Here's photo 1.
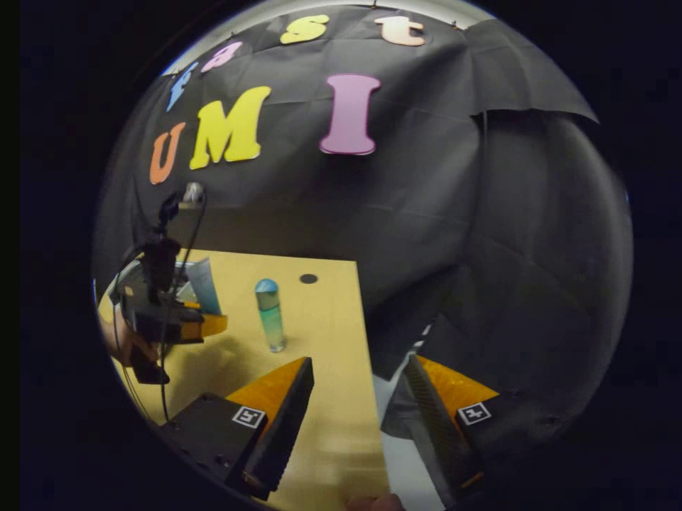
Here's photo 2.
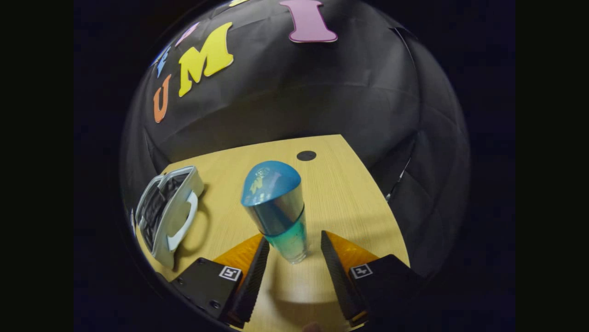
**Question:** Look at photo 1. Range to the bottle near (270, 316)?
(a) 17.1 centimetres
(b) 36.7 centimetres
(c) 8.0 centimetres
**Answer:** (b) 36.7 centimetres

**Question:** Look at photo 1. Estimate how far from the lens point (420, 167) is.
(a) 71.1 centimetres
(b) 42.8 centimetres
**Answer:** (a) 71.1 centimetres

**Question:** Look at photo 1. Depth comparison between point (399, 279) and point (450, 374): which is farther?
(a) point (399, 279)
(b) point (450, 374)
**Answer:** (a) point (399, 279)

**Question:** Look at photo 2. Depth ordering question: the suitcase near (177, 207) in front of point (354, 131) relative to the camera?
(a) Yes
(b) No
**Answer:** (a) Yes

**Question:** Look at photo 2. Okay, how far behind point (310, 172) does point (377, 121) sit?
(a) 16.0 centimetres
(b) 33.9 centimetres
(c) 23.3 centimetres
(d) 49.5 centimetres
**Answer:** (a) 16.0 centimetres

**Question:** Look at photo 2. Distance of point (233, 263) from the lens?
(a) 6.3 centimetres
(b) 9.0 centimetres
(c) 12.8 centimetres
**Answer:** (b) 9.0 centimetres

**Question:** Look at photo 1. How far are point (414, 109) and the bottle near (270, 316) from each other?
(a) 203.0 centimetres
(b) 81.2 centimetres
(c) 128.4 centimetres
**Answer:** (b) 81.2 centimetres

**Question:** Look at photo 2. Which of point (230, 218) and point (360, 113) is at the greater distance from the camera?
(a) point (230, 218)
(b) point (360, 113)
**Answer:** (b) point (360, 113)

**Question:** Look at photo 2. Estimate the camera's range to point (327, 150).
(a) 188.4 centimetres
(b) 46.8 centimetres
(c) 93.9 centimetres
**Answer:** (b) 46.8 centimetres

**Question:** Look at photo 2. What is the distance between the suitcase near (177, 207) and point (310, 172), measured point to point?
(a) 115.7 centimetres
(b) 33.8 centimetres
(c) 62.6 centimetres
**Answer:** (b) 33.8 centimetres

